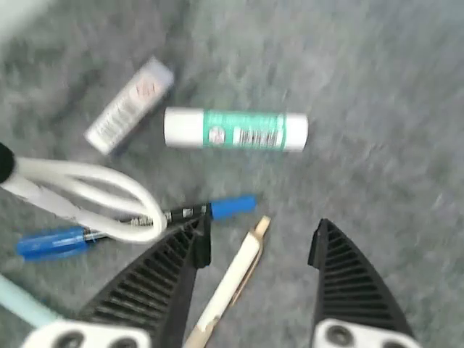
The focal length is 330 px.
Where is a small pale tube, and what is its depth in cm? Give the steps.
Pixel: (128, 106)
Endpoints: (94, 147), (166, 67)
Size in pixels = sqrt((166 - 94)**2 + (147 - 67)**2) = 108 px
True size ~ 6.5 cm
Depth = focal length * true size / size in pixels = 330 * 6.5 / 108 = 19.9 cm
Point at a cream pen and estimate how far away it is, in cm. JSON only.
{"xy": [228, 286], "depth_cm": 19.6}
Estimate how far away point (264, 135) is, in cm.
19.8
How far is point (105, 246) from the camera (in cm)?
20.4
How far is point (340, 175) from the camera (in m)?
0.208
